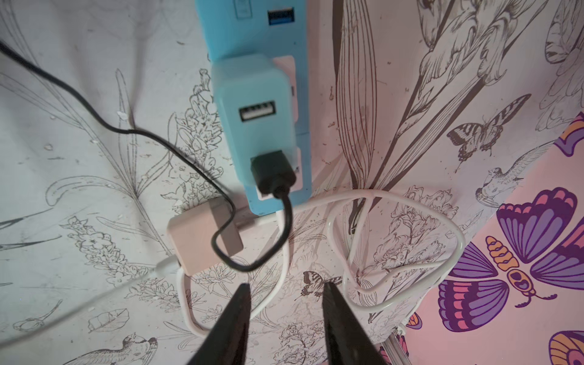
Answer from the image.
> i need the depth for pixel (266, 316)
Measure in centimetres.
30.9 centimetres
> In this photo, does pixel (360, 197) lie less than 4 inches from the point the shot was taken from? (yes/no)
no
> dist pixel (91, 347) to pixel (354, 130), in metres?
0.357 metres
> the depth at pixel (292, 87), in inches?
4.4 inches
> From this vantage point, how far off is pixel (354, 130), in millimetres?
176 millimetres
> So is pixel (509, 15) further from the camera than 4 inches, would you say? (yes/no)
yes
